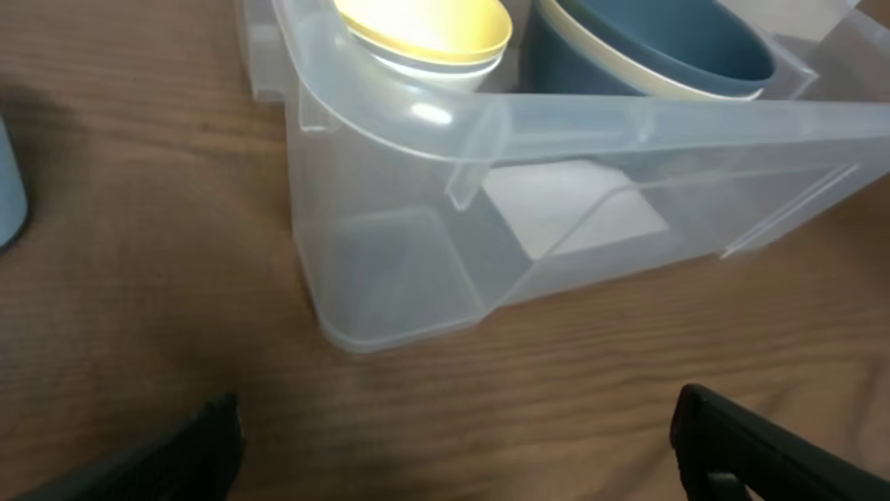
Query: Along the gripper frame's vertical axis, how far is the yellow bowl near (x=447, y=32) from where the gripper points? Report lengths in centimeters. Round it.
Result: up 7 centimeters
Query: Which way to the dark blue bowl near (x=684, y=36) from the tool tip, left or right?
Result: right
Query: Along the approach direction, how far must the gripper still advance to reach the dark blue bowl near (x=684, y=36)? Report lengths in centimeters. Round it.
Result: 33 centimeters
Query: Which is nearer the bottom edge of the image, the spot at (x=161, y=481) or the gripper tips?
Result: the spot at (x=161, y=481)
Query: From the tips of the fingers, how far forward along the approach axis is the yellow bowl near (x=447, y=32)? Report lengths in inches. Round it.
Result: 11 inches
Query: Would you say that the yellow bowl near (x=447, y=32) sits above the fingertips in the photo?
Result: yes
